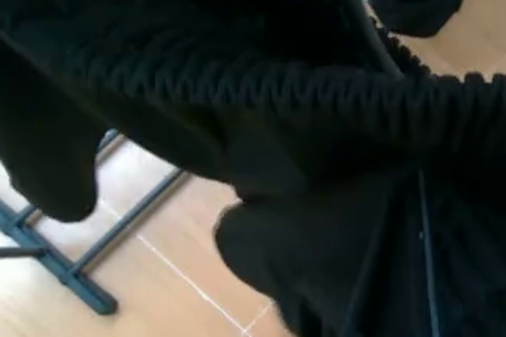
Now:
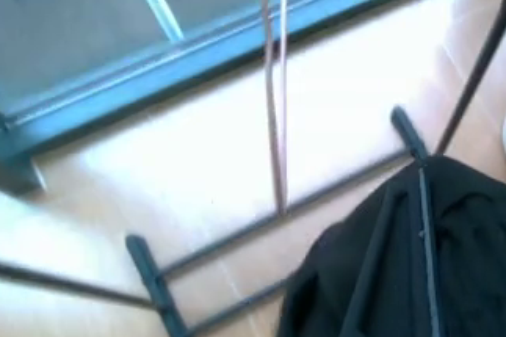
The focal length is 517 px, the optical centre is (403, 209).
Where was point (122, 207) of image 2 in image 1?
out of view
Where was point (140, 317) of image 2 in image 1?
[14, 266]
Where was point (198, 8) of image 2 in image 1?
out of view
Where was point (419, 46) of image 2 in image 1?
out of view
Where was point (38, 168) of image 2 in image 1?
out of view
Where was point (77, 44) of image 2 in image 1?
out of view
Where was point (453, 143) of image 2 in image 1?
out of view
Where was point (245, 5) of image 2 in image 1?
out of view
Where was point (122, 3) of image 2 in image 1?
out of view
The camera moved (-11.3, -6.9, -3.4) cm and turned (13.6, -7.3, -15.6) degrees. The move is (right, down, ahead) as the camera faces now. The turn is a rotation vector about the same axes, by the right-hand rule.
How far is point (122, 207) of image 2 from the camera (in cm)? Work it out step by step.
Same point in image 1: out of view, so can't triangulate
Depth ≈ 118.3 cm
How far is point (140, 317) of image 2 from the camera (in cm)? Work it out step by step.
Same point in image 1: (14, 266)
Lens distortion: too large to triangulate
Depth ≈ 117.8 cm
